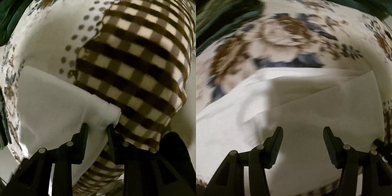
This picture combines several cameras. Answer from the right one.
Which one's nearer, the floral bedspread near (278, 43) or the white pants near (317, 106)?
white pants

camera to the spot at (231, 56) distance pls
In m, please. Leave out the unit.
0.186

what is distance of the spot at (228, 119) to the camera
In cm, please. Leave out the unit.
15.6

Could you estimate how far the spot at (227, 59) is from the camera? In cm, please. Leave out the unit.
18.4

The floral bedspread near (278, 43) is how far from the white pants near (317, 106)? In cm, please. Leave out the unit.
16.5

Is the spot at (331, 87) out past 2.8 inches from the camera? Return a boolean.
True

